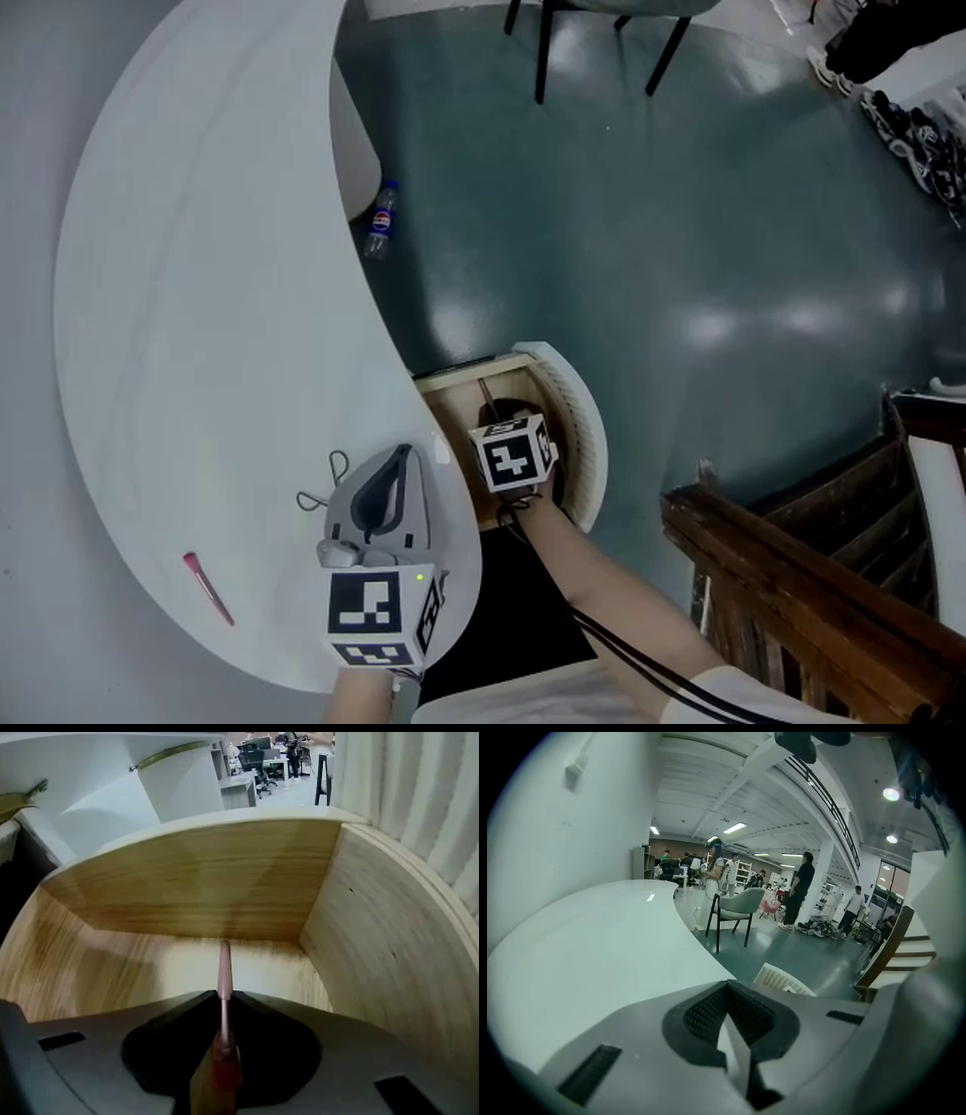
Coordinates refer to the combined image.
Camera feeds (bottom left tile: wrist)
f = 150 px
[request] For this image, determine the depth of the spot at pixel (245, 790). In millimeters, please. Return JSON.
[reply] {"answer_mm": 1014}
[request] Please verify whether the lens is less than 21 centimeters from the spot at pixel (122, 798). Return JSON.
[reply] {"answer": false}
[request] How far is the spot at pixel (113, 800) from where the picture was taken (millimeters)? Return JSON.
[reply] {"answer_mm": 423}
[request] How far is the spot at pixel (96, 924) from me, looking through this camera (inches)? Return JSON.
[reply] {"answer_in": 5.6}
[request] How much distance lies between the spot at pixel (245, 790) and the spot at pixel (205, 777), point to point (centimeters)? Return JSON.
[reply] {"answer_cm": 86.0}
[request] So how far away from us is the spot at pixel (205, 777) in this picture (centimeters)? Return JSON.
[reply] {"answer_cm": 40.1}
